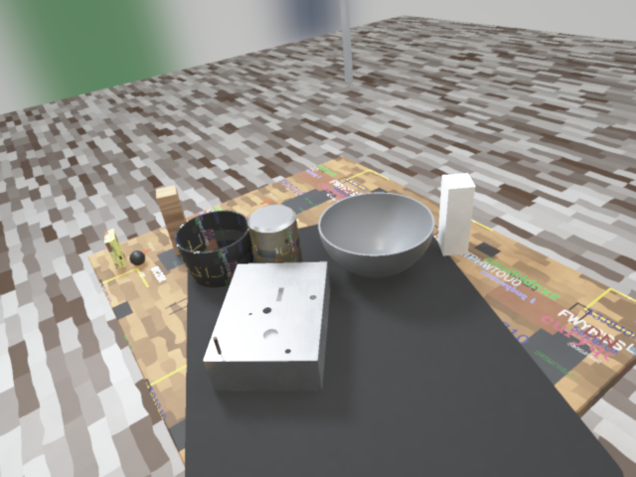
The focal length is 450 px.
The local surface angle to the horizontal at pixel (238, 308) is 0°.
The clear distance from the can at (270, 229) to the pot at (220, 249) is 0.8 cm.
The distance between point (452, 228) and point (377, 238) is 12.7 cm.
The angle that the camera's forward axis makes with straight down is 55°.
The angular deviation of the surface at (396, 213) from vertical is 23°.
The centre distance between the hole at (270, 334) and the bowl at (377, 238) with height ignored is 24.3 cm.
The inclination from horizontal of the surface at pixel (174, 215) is 90°.
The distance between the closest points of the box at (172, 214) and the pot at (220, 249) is 2.3 cm.
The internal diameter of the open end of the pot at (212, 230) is 11.6 cm.
